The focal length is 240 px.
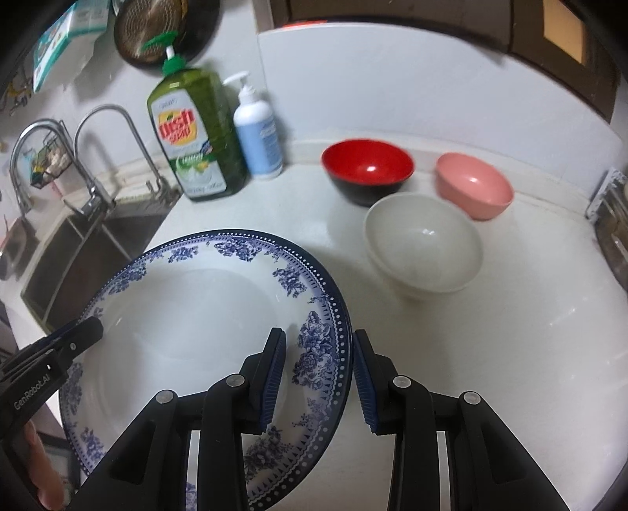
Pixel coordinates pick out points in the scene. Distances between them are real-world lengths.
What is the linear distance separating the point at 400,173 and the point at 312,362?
0.902ft

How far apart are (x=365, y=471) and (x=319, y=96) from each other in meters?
0.458

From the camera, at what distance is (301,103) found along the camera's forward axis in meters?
0.314

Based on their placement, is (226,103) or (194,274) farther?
(226,103)

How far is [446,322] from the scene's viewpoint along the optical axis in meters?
0.214

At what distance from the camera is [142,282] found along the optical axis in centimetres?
16.5

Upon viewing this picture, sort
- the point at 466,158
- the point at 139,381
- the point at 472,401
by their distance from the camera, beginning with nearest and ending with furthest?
the point at 472,401 → the point at 139,381 → the point at 466,158

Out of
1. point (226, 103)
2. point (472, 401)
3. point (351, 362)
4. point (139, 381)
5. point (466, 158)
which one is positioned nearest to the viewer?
point (472, 401)

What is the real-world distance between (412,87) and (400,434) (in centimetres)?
39.0

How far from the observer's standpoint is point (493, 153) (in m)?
0.300

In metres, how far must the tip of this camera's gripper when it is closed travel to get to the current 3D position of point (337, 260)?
0.149

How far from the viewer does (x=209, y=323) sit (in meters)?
0.158

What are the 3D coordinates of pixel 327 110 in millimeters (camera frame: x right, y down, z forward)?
(15, -249, 319)

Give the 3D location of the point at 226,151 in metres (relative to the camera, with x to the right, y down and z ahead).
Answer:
(-0.132, -0.171, 0.303)

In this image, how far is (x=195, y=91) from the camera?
8.35 inches

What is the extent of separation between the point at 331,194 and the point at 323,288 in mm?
232

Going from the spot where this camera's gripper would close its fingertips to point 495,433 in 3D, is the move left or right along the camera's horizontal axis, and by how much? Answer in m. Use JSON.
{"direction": "right", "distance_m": 0.053}

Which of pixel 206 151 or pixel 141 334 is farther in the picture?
pixel 206 151

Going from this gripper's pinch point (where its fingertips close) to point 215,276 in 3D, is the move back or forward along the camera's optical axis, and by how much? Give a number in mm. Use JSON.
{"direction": "forward", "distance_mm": 46}

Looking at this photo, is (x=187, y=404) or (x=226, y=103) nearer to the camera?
(x=187, y=404)

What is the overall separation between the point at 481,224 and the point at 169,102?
455 mm

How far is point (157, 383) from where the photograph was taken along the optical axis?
13.1 cm

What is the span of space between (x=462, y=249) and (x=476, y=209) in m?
0.079

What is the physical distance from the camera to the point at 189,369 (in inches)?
5.45

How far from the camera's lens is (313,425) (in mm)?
86

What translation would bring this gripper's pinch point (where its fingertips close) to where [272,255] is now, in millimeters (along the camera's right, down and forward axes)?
(-32, -47, 38)

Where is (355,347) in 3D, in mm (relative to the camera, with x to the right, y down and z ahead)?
(17, 35, 104)
